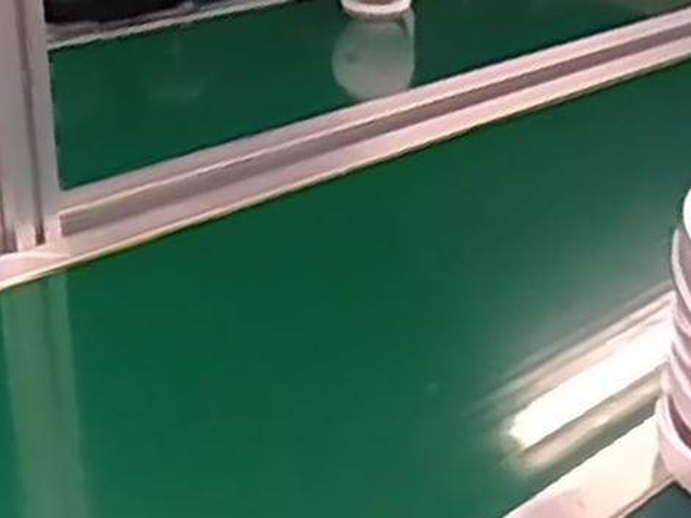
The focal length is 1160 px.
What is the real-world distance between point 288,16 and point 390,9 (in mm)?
144

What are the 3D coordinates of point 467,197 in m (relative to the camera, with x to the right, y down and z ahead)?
(0.146, -0.075, 1.407)

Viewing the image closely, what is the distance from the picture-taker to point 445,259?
1418mm

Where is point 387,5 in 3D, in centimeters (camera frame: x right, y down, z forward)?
(5.8, -35.7, 163.6)

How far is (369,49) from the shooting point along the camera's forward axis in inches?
65.36

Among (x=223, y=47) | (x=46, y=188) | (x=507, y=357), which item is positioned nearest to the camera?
(x=46, y=188)

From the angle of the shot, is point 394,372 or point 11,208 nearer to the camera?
point 11,208

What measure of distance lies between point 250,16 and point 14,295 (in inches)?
31.50

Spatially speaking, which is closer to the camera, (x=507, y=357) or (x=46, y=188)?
(x=46, y=188)

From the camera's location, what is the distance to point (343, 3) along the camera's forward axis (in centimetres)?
164.8

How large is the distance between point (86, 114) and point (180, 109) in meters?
0.134

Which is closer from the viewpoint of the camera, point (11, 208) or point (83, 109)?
point (11, 208)

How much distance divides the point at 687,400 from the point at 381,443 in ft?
2.709

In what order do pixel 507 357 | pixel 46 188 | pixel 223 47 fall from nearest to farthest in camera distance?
pixel 46 188 → pixel 507 357 → pixel 223 47

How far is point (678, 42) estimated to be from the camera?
165.8cm

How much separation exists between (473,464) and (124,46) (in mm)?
712

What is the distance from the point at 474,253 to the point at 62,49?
1.974 ft

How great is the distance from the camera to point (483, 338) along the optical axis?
4.678ft

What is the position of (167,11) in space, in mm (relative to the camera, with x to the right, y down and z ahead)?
(-240, -335, 1553)

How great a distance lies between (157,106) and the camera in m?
1.592

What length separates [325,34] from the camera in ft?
5.434

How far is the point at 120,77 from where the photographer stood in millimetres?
1550

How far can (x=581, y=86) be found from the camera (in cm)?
164.0
